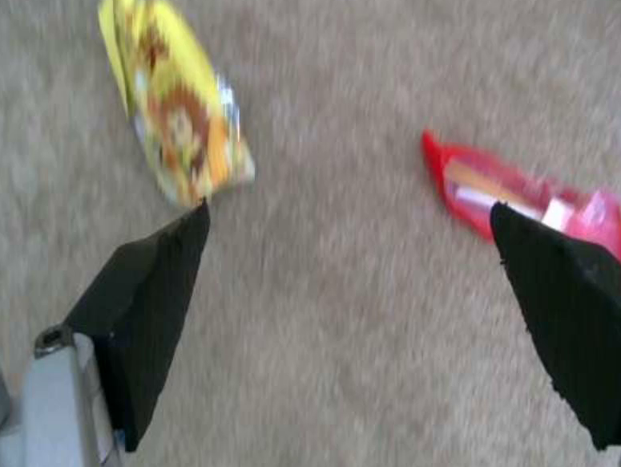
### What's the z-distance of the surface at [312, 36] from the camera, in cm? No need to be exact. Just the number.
30

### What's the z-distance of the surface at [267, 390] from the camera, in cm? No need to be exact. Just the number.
23

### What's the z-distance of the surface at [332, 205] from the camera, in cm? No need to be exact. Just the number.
27

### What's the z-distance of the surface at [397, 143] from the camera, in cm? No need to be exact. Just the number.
30

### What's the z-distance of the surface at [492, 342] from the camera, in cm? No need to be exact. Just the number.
28

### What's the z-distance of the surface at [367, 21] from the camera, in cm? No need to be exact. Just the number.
32

